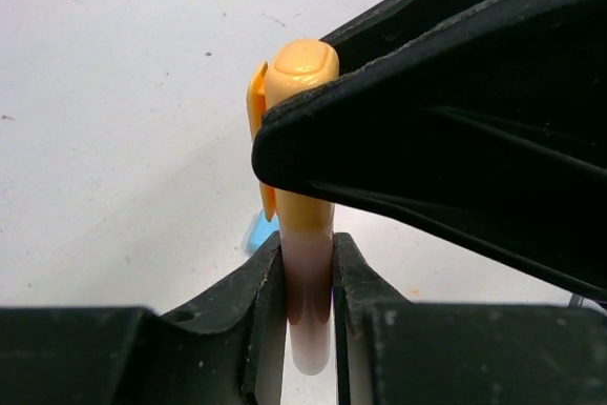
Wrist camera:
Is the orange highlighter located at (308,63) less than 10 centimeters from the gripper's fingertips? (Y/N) Y
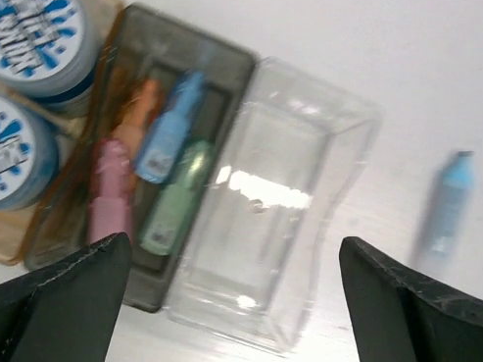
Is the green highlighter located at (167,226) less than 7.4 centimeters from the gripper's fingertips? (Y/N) N
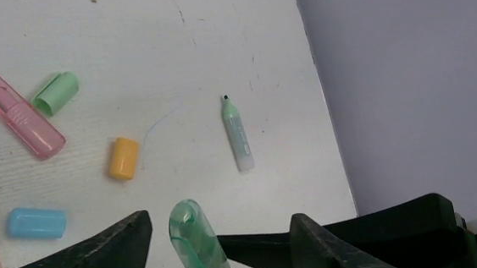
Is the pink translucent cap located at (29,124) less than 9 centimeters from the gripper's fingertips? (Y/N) N
